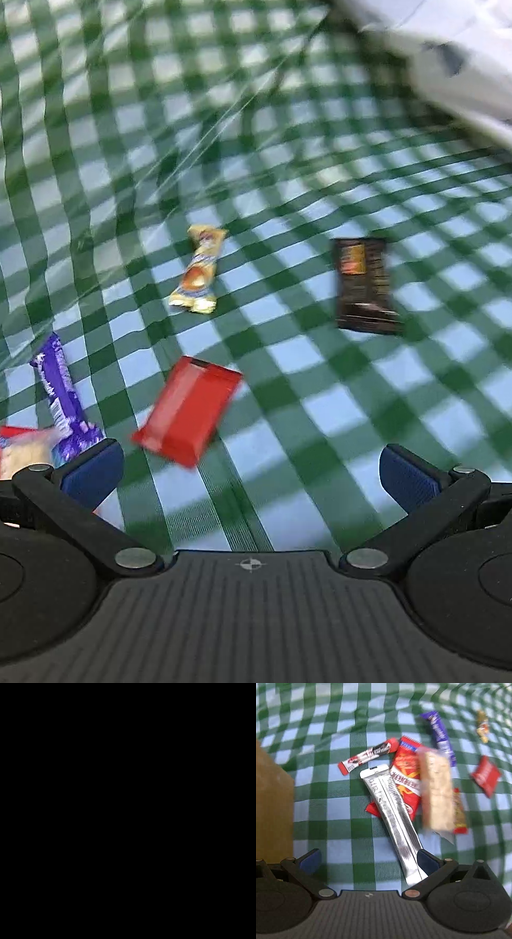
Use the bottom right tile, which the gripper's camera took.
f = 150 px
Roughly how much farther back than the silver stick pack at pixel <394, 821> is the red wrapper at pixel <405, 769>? 2.9cm
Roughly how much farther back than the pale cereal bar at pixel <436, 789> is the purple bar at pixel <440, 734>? 3.7cm
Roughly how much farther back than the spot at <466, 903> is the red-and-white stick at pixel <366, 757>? 16.8cm
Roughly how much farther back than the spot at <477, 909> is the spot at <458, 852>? 14.7cm
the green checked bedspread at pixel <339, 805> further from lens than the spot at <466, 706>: No
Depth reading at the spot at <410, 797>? 19.9cm
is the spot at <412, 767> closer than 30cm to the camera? Yes
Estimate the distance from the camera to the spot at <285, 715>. 22.2cm
